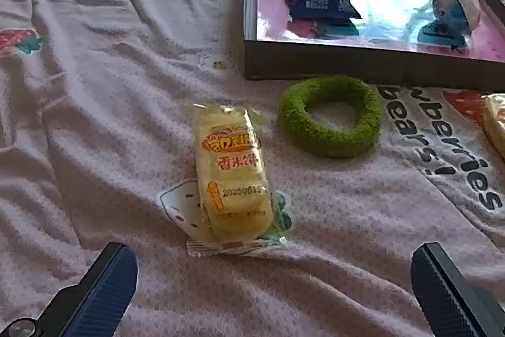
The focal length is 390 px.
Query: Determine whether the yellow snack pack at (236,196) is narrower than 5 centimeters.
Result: Yes
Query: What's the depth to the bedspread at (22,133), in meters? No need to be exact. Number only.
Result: 0.25
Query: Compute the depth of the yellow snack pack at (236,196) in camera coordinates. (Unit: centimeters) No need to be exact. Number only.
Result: 20
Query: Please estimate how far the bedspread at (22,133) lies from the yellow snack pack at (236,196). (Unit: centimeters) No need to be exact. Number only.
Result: 18
